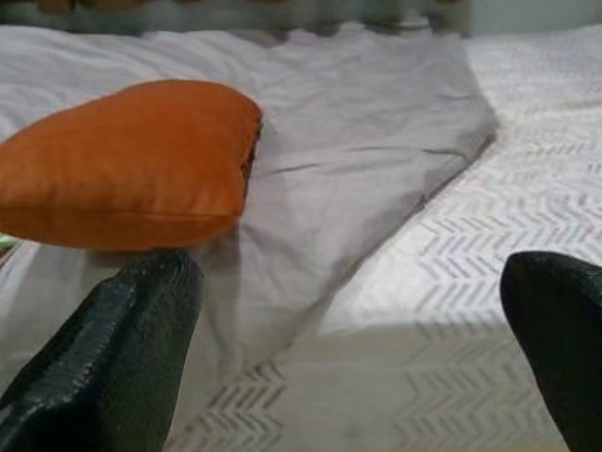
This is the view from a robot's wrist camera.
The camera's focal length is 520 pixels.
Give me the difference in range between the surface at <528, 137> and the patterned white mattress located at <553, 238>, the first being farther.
220 millimetres
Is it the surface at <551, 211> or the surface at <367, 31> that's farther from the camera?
the surface at <367, 31>
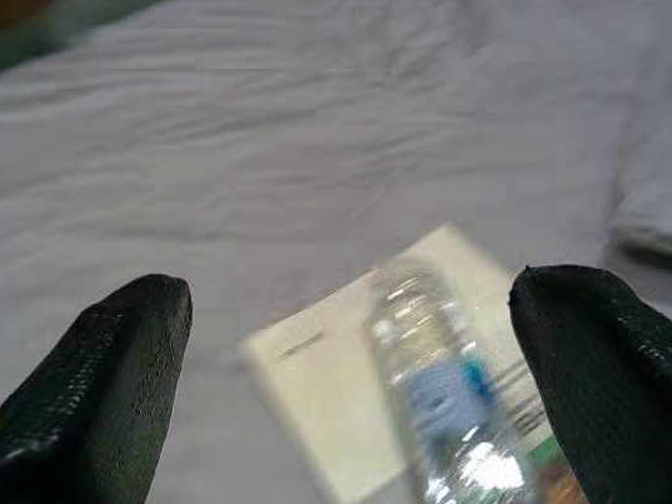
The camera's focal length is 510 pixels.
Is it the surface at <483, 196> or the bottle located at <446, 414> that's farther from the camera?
the surface at <483, 196>
